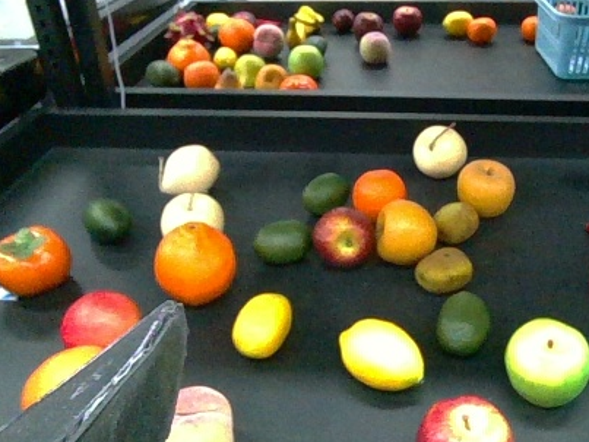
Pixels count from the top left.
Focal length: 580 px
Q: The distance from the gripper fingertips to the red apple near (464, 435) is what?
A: 17.2 inches
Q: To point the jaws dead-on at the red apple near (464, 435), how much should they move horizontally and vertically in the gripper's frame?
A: 2.7 inches right; 13.9 inches down
